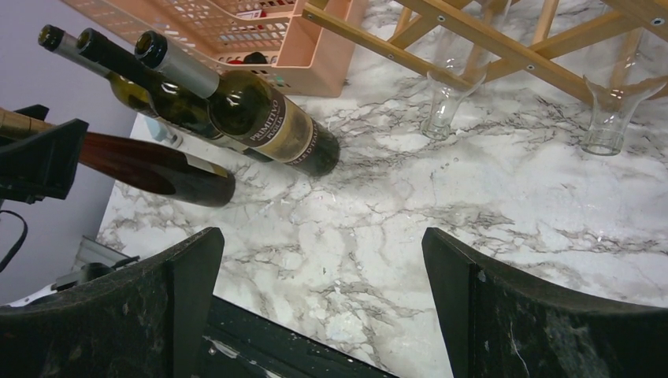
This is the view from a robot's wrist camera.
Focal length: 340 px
The gripper backs away from the dark bottle at column 177, row 105 by moving to the right.
As viewed by the camera, the gripper fingers sit, relative to the wine bottle at column 254, row 113, on the right.
